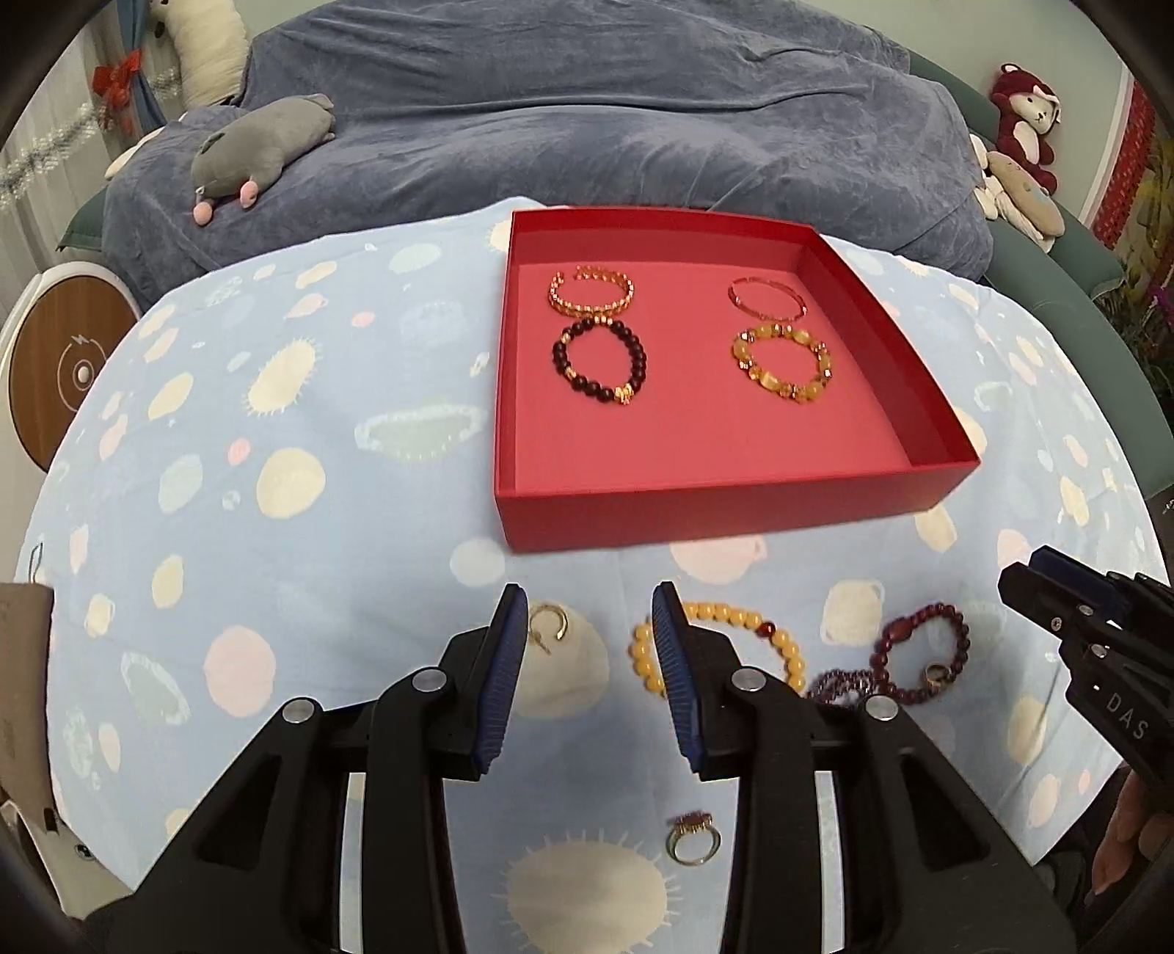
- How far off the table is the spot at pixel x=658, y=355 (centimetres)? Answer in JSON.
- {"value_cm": 0}
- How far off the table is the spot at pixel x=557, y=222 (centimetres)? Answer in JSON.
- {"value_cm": 4}
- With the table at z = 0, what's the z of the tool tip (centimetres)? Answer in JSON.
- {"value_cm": 5}
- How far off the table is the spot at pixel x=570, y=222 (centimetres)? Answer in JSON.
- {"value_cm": 4}
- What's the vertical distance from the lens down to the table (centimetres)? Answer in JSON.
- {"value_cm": 18}
